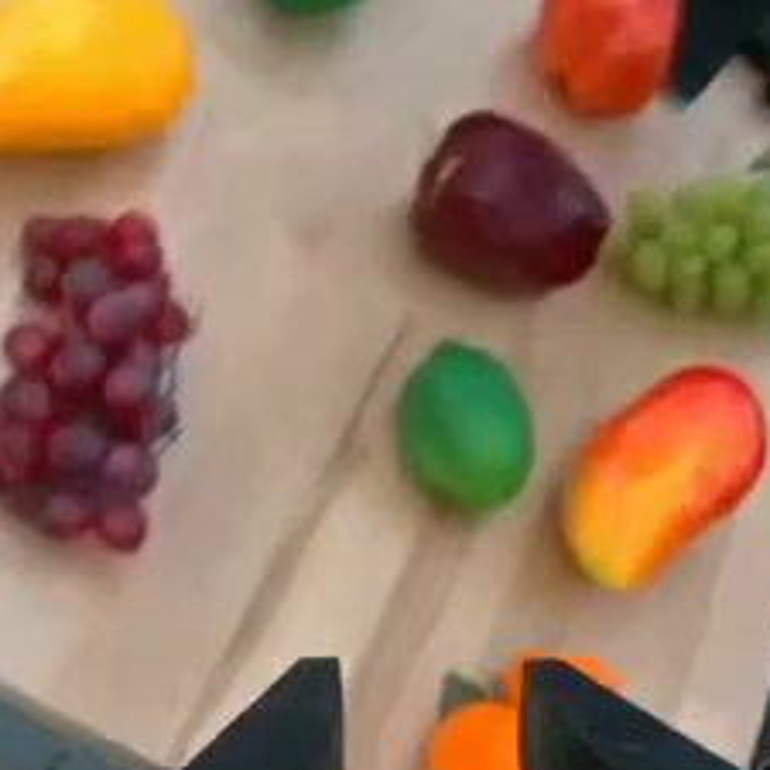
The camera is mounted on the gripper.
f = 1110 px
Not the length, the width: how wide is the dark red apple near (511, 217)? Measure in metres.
About 0.083 metres, judging by the image.
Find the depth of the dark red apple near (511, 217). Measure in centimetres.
It's 46.5 centimetres away.
